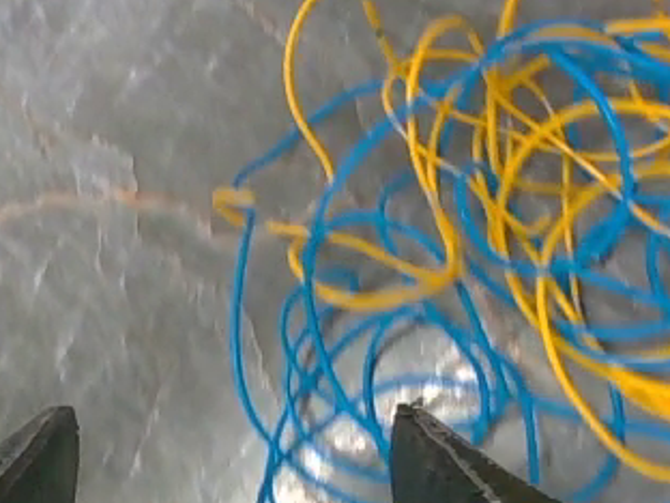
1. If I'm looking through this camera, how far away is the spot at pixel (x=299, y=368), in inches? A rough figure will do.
That's 9 inches.
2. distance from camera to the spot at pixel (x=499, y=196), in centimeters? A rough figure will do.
22 centimeters from the camera.
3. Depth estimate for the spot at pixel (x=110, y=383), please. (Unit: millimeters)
Its depth is about 241 millimeters.
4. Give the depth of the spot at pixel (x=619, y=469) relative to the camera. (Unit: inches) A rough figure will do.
Roughly 8 inches from the viewpoint.
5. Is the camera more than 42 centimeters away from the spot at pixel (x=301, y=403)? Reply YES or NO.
NO
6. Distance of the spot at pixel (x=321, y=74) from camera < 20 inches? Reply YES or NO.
YES
